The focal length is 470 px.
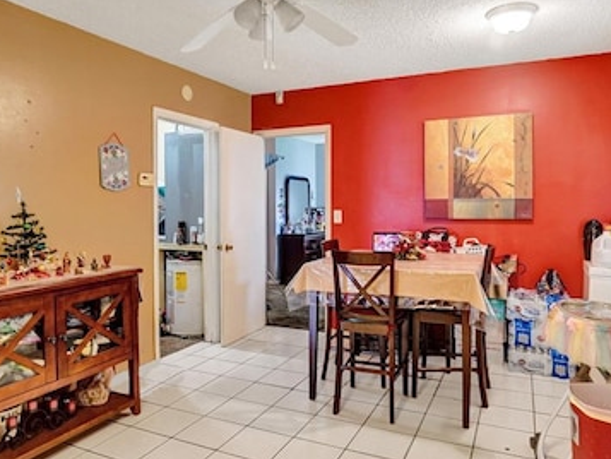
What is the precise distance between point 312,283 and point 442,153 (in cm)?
198

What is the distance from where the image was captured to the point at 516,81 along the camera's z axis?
4.05m

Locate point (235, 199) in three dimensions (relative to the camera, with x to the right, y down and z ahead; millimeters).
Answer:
(-684, -298, 4480)

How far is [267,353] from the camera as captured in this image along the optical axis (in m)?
4.21

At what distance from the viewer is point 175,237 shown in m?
5.11

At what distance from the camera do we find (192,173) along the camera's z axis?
5136mm

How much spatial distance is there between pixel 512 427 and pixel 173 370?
2.44m

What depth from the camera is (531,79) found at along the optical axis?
401cm

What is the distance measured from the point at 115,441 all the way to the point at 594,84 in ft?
14.1

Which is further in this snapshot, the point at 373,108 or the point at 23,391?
the point at 373,108

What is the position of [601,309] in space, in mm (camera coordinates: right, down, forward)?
(1312, 347, 2151)

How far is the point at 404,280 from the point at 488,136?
6.40ft

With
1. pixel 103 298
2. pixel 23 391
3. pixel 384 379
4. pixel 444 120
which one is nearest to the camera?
pixel 23 391

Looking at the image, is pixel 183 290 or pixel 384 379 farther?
pixel 183 290

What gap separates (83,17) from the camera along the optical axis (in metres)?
2.90

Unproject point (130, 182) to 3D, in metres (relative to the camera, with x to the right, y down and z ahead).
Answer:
(-1.34, -0.37, 3.53)

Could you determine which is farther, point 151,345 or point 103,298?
point 151,345

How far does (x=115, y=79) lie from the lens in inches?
133

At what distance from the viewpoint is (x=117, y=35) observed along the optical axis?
321cm

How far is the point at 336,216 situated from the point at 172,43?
2.29 meters

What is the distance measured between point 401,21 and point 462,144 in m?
1.55

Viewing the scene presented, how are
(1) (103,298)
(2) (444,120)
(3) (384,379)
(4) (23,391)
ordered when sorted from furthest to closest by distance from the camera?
(2) (444,120) > (3) (384,379) > (1) (103,298) > (4) (23,391)

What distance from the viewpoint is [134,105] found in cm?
354
